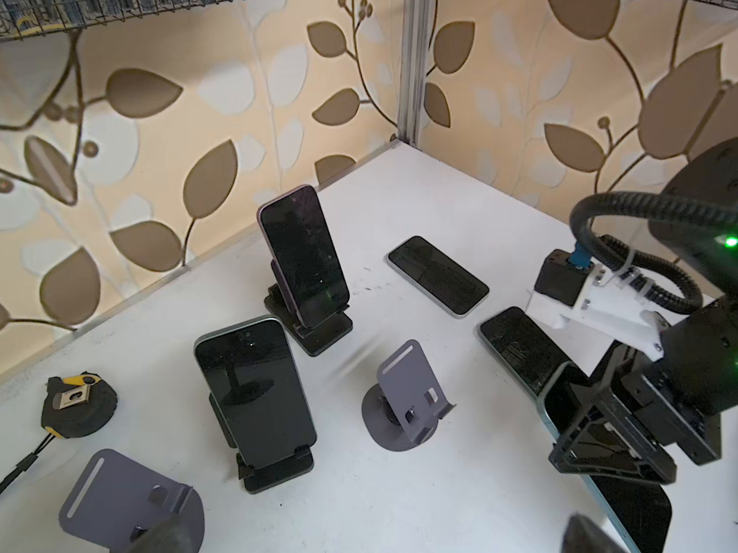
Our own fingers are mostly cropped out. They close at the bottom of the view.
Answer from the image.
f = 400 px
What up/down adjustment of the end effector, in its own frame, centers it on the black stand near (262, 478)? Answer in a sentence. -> The up/down move of the end effector in its own frame that lines it up with the black stand near (262, 478) is 228 mm down.
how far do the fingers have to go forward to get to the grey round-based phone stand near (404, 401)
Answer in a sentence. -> The approach depth from the fingertips to the grey round-based phone stand near (404, 401) is about 246 mm.
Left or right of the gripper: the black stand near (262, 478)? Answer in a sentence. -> To grasp the black stand near (262, 478), the jaws have to slide left.
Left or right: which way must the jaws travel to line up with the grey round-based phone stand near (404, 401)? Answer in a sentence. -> With respect to the fingers, the grey round-based phone stand near (404, 401) is located on the right.
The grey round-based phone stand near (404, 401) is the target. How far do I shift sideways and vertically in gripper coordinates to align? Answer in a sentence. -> The in-plane displacement from the gripper axis to the grey round-based phone stand near (404, 401) amounts to 29 mm right and 157 mm down.
